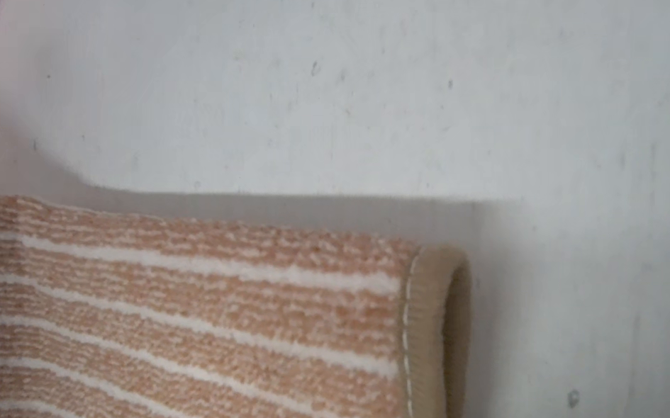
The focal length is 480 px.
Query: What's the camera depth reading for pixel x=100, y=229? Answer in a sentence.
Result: The estimated depth of pixel x=100, y=229 from the camera is 13.7 centimetres.
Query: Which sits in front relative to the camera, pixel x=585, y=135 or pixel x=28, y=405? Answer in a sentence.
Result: Comparing pixel x=585, y=135 and pixel x=28, y=405, the smaller distance from the camera belongs to pixel x=585, y=135.
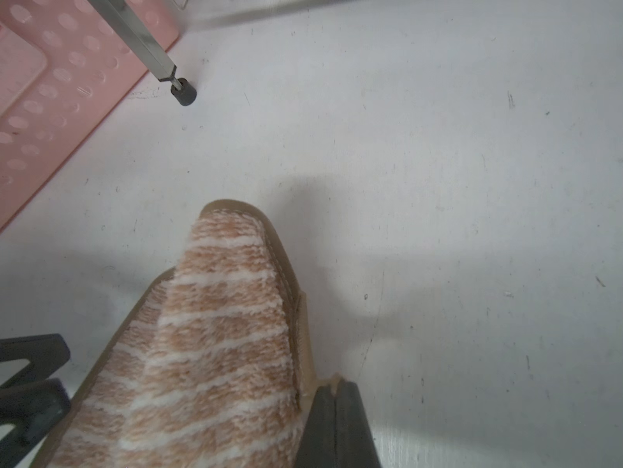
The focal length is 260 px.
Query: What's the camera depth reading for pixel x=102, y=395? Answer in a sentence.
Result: The estimated depth of pixel x=102, y=395 from the camera is 14.5 centimetres.
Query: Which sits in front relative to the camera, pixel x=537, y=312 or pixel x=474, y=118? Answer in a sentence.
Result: Comparing pixel x=537, y=312 and pixel x=474, y=118, the smaller distance from the camera belongs to pixel x=537, y=312.
